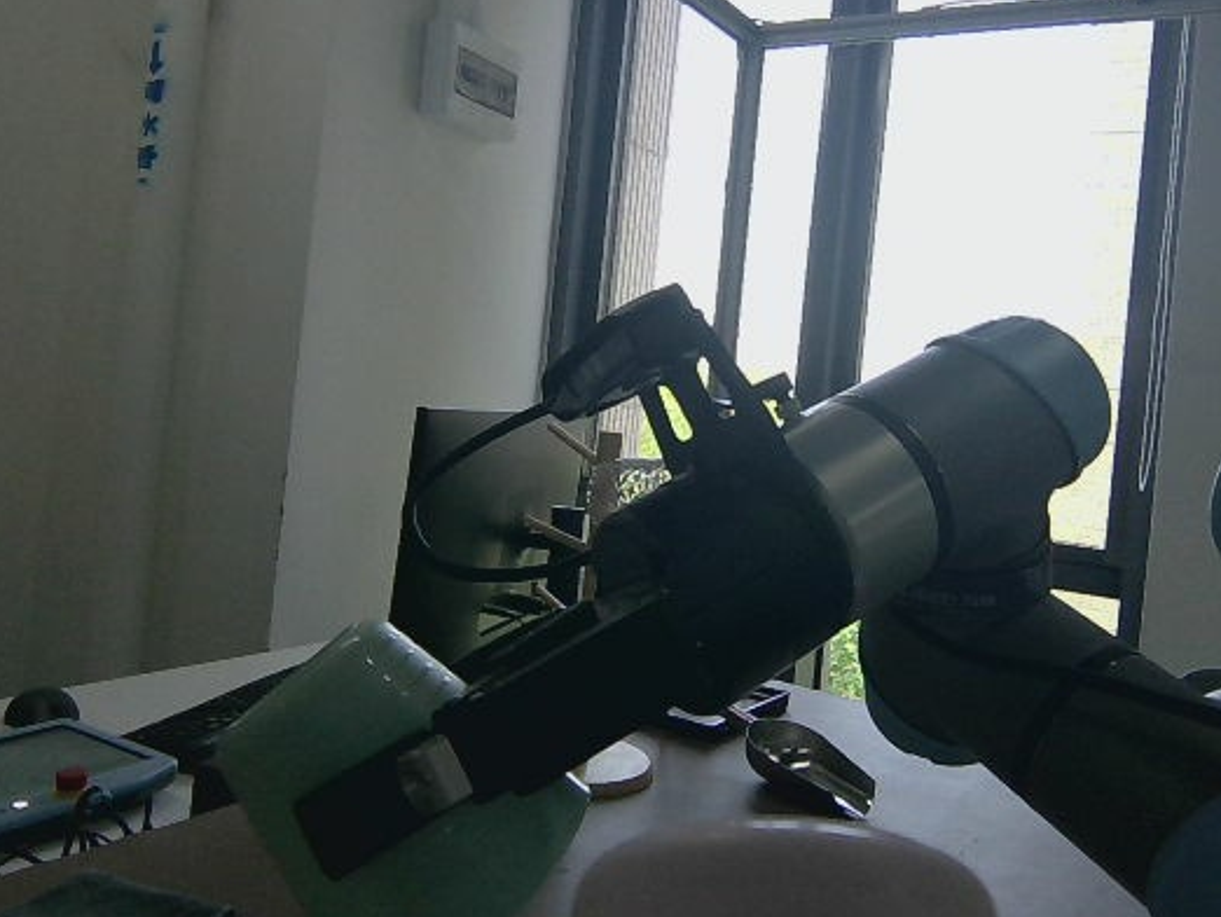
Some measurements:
Operator: What would a ruler say the shiny metal scoop near column 787, row 754 is, lengthwise? Round it.
Robot: 15 cm
Operator: the depth at the shiny metal scoop near column 787, row 754? Round it.
Robot: 109 cm
